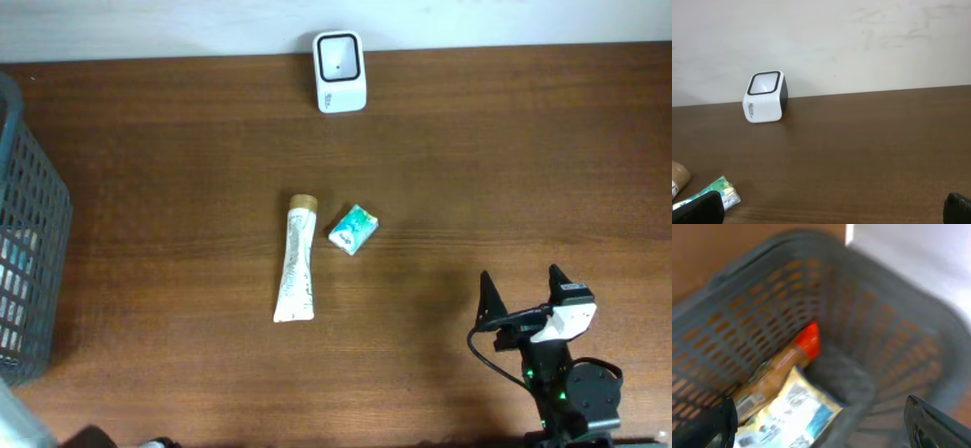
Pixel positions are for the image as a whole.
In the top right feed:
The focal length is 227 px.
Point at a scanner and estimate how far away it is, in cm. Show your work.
Position in the image: (765, 96)
Opposite edges: (743, 99), (787, 95)
Apparent size = sqrt((787 - 743)^2 + (99 - 95)^2) = 44 px
Actual size ≈ 10.7 cm
Distance from the camera = focal length * actual size / apparent size = 227 * 10.7 / 44 = 55.2 cm
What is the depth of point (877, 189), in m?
0.319
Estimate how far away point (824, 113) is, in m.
0.543
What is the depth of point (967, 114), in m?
0.464
